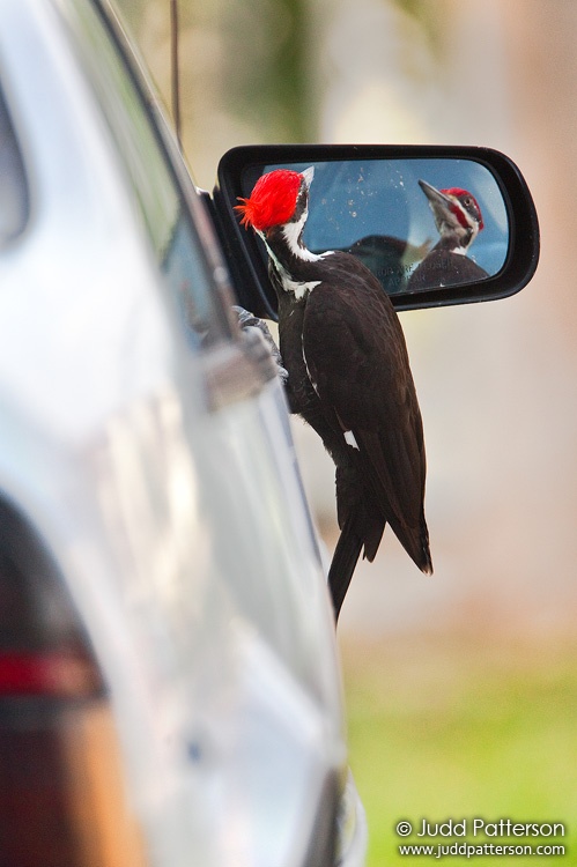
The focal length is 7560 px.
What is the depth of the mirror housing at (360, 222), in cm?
598.0
